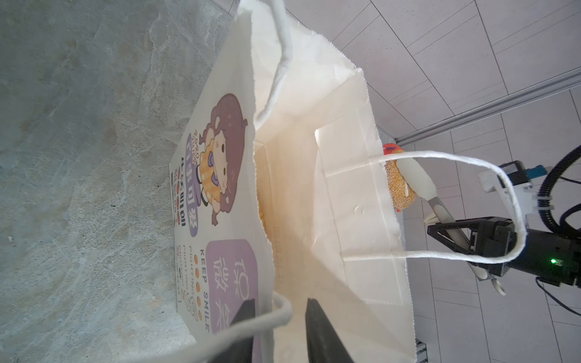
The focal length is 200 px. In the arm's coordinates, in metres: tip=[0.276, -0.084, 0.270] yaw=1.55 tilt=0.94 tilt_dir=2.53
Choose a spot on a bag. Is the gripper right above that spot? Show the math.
Bag: at (233, 154)
Going straight down, the gripper lands at: (212, 283)
Error right in the image ≈ -0.021 m, after correcting for the viewing angle (in raw pixels, the point is right of the landing spot)
Error up in the image ≈ 0.074 m
Image right, in the arm's axes = (cos(yaw), sin(yaw)) = (cos(1.55), sin(1.55)) = (0.021, 1.000)
Image up, in the arm's axes = (-sin(yaw), cos(yaw)) = (-1.000, 0.021)
Move = error right · image right + error up · image up = -0.021 · (0.021, 1.000) + 0.074 · (-1.000, 0.021) = (-0.074, -0.019) m
New position = tip + move = (0.276, -0.084) + (-0.074, -0.019) = (0.202, -0.103) m
Length of the move = √((-0.074)² + (-0.019)²) = 0.076 m
Lined up (within 0.02 m)? 0.076 ≥ 0.02, so no
